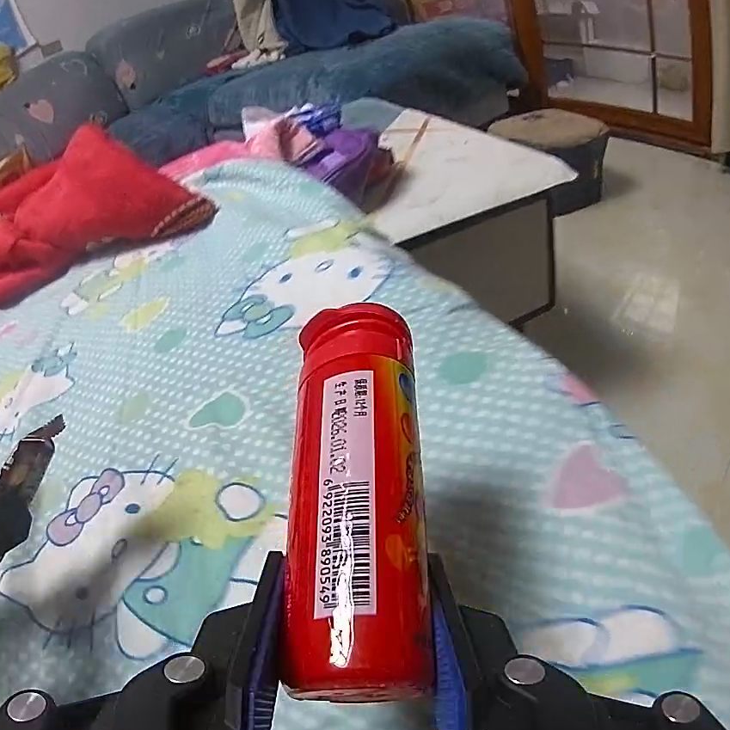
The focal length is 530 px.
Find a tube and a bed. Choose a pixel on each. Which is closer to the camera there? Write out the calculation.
Tube: pixel (358, 495), depth ≈ 10.3 cm
Bed: pixel (152, 392), depth ≈ 26.1 cm
Depths: 10.3 < 26.1
Closer: tube
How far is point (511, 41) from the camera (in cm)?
161.0
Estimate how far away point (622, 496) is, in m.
0.158
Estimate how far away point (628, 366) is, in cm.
92.4
